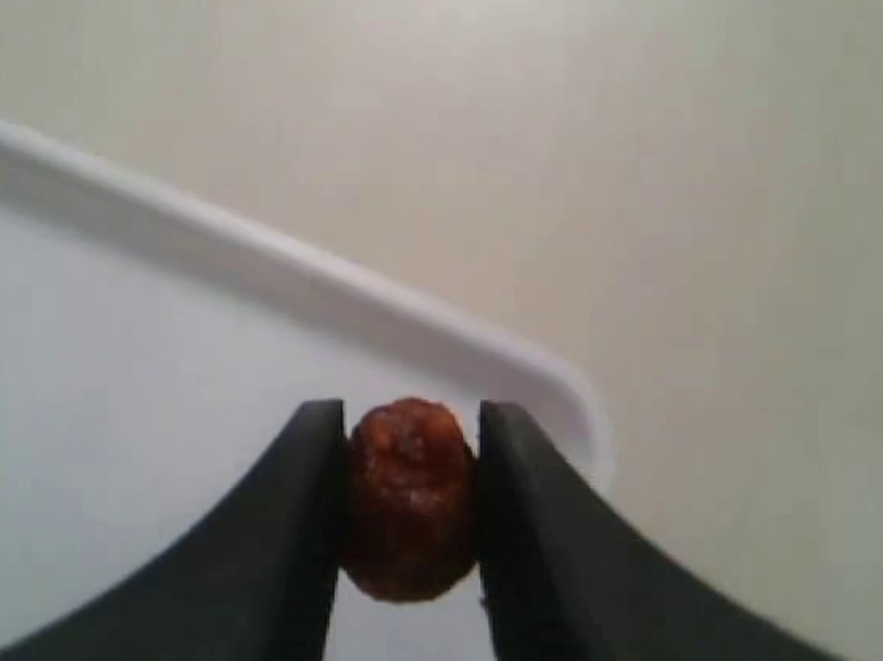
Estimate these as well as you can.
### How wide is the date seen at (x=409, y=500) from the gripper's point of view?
about 1.8 cm

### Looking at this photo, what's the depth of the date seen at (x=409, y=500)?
about 10.3 cm

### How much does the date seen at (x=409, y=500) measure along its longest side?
about 2.7 cm

